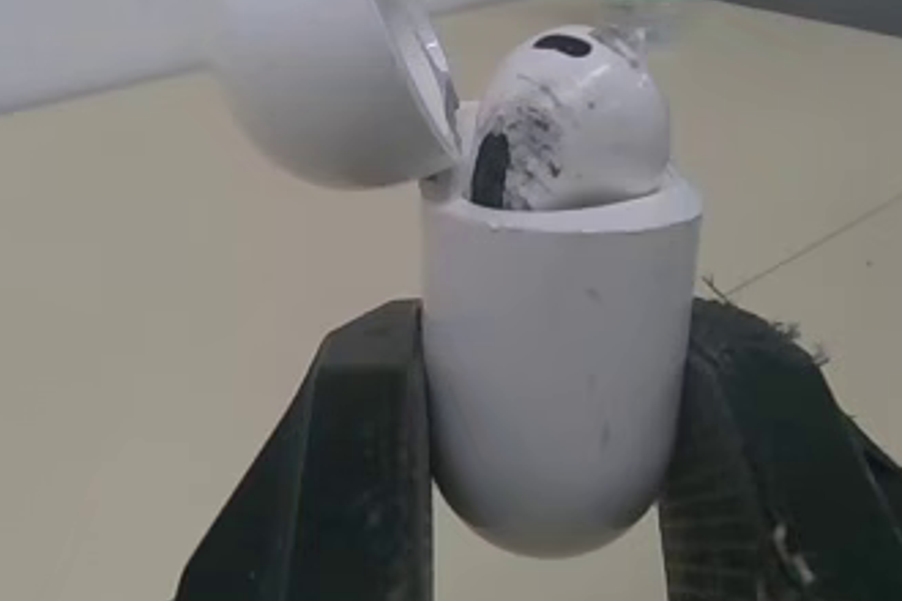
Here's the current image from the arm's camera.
depth of the small white plastic earbud at x=575, y=118: 7.4 cm
breadth of the small white plastic earbud at x=575, y=118: 1.4 cm
